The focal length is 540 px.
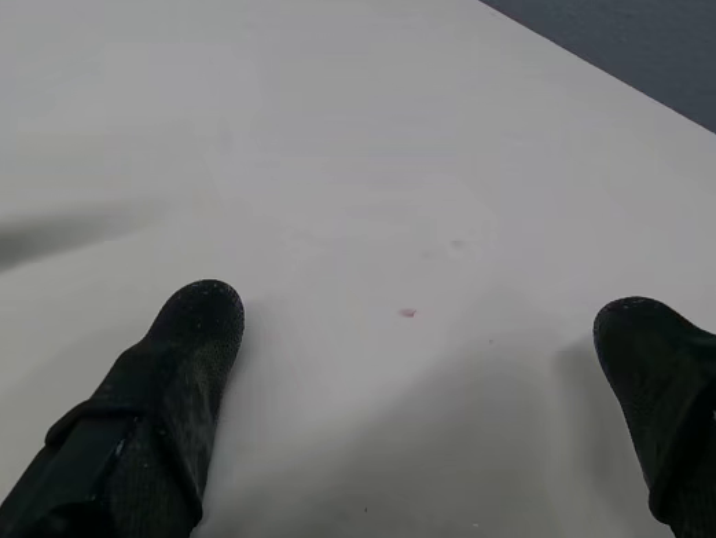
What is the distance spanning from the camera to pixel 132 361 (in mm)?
74

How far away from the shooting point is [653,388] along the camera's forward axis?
0.080 metres

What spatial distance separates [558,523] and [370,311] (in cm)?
5.6

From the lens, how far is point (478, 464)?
96 mm

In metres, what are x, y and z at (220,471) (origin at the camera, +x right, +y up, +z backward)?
(-0.022, -0.033, -0.088)

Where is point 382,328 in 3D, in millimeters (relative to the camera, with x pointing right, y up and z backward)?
(6, -13, -118)

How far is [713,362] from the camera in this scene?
7.0 cm

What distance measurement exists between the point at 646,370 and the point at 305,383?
0.059 metres

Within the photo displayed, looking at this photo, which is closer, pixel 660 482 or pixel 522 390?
pixel 660 482

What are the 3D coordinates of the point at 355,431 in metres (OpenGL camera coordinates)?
(0.000, -0.030, -0.098)

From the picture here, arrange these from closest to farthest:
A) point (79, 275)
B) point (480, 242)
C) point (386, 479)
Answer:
point (386, 479) < point (79, 275) < point (480, 242)

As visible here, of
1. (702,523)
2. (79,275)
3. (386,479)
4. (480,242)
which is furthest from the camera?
(480,242)

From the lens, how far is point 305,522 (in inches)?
3.35

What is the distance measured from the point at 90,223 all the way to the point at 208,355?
6.7cm

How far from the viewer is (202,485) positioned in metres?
0.078

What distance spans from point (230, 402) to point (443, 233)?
0.075 m

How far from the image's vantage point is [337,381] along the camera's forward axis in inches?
4.18

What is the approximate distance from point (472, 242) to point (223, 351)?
0.078 metres

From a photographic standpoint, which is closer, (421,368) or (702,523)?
(702,523)

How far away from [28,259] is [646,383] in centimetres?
12.5

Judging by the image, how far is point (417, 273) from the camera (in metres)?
0.133

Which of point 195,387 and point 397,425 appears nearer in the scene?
point 195,387

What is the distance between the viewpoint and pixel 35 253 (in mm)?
122
